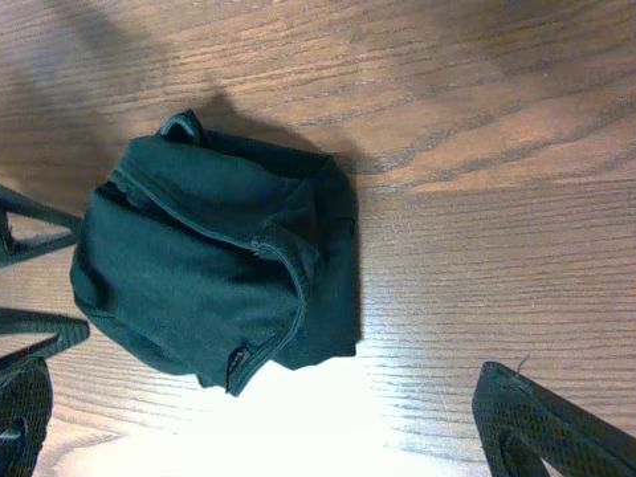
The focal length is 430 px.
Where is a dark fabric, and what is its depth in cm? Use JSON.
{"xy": [215, 265], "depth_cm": 23.1}
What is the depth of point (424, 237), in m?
0.262
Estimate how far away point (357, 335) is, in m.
0.278
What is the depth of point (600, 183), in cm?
23.0
